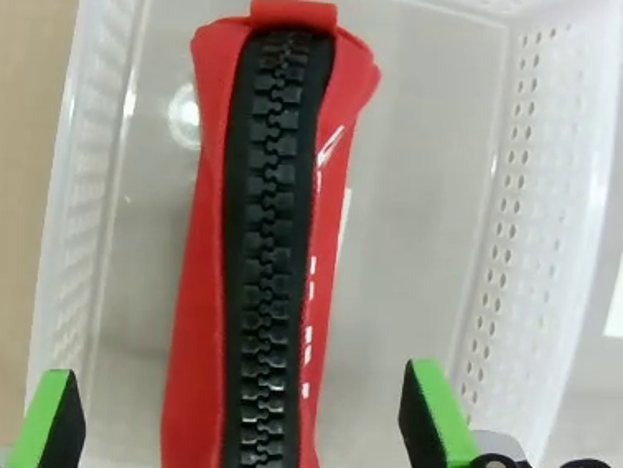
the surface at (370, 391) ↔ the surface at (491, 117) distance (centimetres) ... 15.4
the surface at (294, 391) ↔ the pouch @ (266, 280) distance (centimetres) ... 3.7
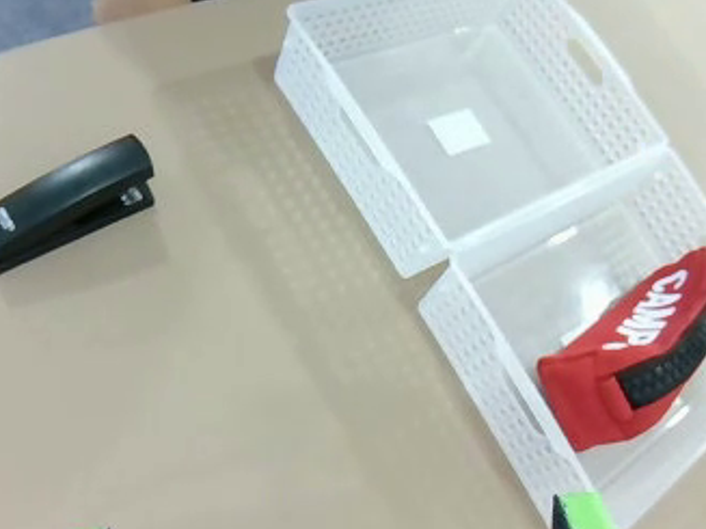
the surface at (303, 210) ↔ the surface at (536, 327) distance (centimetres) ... 20.3
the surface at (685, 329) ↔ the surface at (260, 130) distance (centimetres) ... 34.3
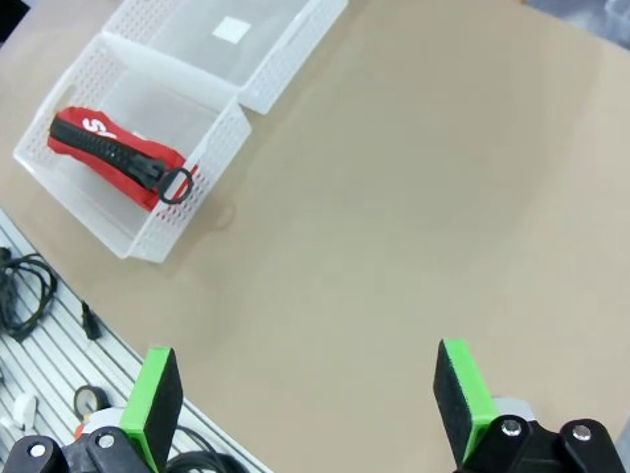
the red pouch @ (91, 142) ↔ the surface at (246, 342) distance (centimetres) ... 27.6
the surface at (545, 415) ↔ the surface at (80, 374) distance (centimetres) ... 66.2
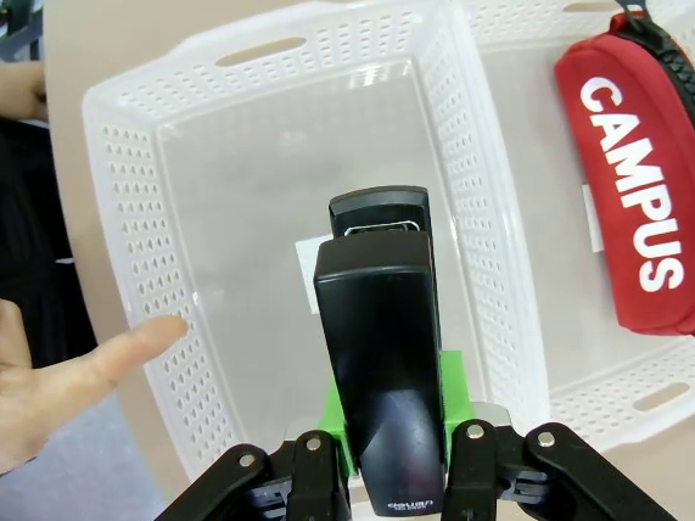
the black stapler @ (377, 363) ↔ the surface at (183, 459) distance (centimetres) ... 19.2
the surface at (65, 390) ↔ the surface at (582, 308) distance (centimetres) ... 32.7
